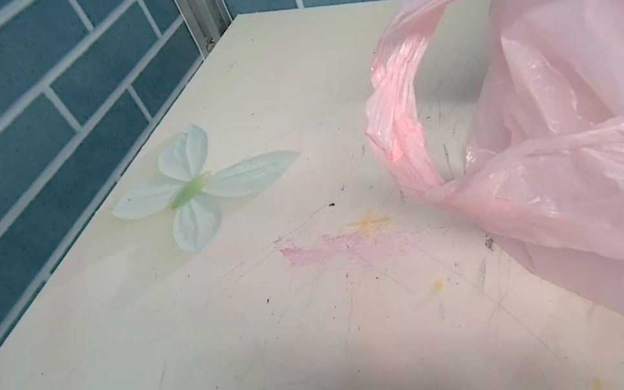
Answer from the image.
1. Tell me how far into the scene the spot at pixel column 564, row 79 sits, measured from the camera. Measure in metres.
About 0.123m.
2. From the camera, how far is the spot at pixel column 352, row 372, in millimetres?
About 186mm.
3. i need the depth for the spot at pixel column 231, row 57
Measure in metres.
About 0.411m.
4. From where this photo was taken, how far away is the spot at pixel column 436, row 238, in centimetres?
About 21.4cm.
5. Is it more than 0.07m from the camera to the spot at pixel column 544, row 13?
Yep.
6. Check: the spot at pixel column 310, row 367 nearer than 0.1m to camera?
Nope.
